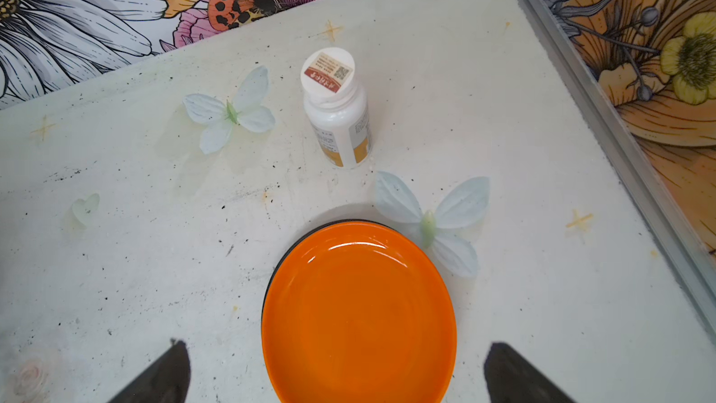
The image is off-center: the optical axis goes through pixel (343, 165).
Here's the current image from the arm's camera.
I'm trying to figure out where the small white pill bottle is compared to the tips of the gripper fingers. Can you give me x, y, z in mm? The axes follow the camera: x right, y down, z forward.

(0, -107, 111)

